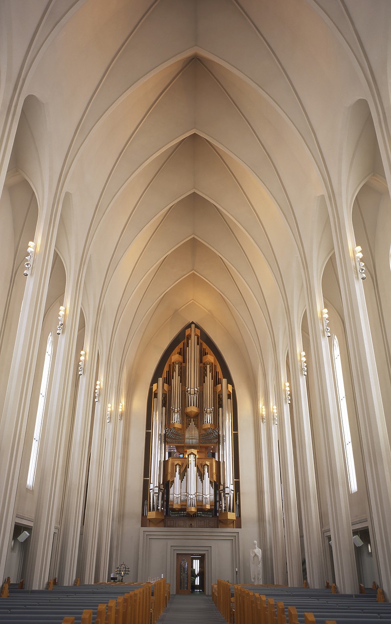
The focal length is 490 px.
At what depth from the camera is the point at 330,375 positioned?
43.2 ft

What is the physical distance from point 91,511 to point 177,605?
4.09m

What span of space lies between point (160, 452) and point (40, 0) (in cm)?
1851

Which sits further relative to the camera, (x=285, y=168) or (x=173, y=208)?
(x=173, y=208)

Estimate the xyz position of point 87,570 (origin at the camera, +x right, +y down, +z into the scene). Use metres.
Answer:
(-3.51, 8.44, 16.02)

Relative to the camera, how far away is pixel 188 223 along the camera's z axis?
21344mm

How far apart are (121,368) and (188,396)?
380cm

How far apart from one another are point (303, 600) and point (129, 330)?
16627 mm

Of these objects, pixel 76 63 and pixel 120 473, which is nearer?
pixel 76 63

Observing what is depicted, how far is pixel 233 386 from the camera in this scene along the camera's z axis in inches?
1006

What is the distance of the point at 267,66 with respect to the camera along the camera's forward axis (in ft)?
43.1

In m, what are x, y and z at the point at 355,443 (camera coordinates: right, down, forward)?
(5.15, 4.26, 15.84)

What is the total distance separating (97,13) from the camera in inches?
457

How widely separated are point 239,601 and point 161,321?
18.8 meters

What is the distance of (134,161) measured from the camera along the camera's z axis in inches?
627

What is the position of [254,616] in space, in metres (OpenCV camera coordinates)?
(0.74, 3.82, 6.15)

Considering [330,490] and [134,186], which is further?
[134,186]

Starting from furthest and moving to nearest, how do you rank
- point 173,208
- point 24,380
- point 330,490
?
point 173,208
point 330,490
point 24,380

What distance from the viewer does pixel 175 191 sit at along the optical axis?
18.9 m

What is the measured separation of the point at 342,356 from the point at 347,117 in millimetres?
8400

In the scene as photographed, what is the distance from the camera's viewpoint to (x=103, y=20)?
11883 millimetres

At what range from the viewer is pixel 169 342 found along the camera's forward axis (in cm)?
2645

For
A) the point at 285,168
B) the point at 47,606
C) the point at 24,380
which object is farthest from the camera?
the point at 285,168
